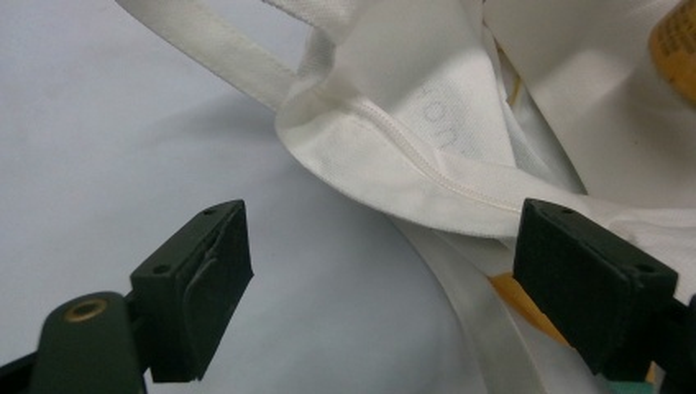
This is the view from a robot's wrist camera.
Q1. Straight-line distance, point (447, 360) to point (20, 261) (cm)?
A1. 20

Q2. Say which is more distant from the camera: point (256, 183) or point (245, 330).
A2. point (256, 183)

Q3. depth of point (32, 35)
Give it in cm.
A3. 21

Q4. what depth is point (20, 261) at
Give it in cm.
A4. 16

